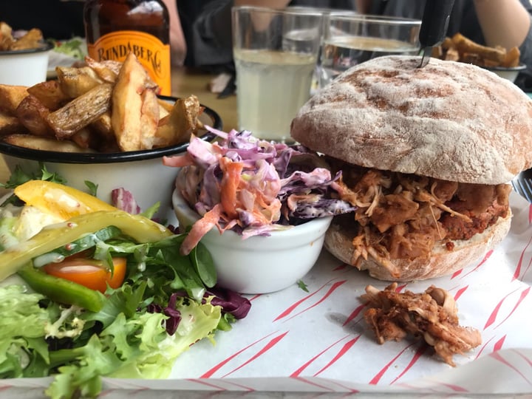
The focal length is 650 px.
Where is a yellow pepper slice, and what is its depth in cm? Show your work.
Location: (59, 199)
Opposite edges: (15, 190), (115, 210)
Size in pixels = sqrt((115 - 15)^2 + (210 - 190)^2) = 102 px
Actual size: about 5.3 cm
Depth = focal length * actual size / size in pixels = 650 * 5.3 / 102 = 33.8 cm
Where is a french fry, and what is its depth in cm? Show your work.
Location: (134, 107)
Opposite edges: (131, 53), (135, 150)
Size in pixels = sqrt((135 - 131)^2 + (150 - 53)^2) = 97 px
Actual size: about 5.5 cm
Depth = focal length * actual size / size in pixels = 650 * 5.5 / 97 = 36.9 cm
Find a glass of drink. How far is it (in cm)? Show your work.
Location: (273, 66)
Opposite edges: (266, 139), (279, 10)
Size in pixels = sqrt((279 - 266)^2 + (139 - 10)^2) = 130 px
Actual size: about 10.9 cm
Depth = focal length * actual size / size in pixels = 650 * 10.9 / 130 = 54.5 cm
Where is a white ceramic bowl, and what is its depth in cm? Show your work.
Location: (259, 253)
Opposite edges: (179, 227), (315, 261)
Size in pixels = sqrt((315 - 179)^2 + (261 - 227)^2) = 140 px
Actual size: about 7.4 cm
Depth = focal length * actual size / size in pixels = 650 * 7.4 / 140 = 34.4 cm
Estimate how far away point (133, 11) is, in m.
0.467
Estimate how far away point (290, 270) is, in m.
0.354
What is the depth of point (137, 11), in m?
0.469
